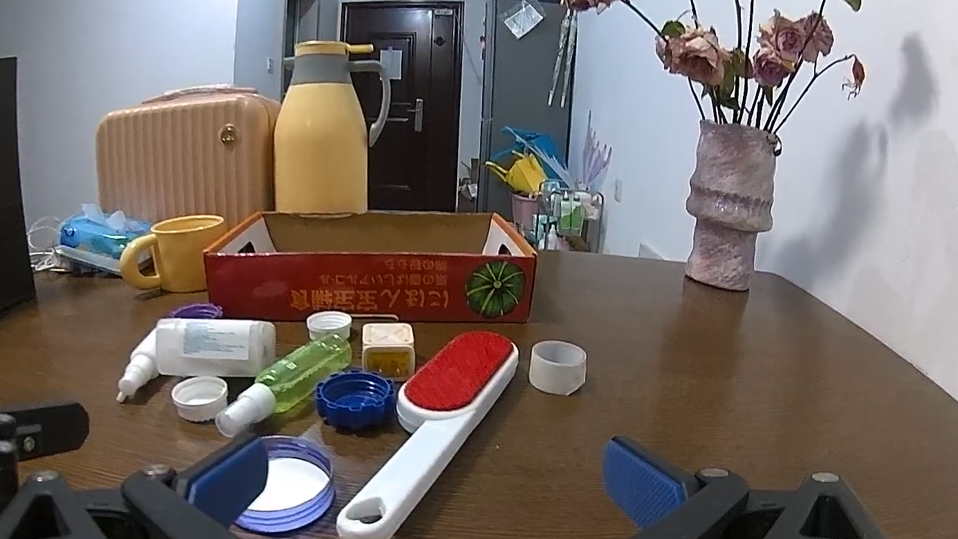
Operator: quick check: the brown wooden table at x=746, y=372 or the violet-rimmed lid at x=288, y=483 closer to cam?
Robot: The violet-rimmed lid is in front.
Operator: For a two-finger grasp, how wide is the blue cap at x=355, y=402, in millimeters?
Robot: I'd say 54 mm.
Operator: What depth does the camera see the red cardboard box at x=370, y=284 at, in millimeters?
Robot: Approximately 494 mm.
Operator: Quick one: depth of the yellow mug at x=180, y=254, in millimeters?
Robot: Depth: 557 mm.
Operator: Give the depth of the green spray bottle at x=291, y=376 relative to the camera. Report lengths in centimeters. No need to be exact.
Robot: Roughly 35 cm from the viewpoint.
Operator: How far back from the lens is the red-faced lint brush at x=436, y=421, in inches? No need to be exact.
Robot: I'd say 12 in.
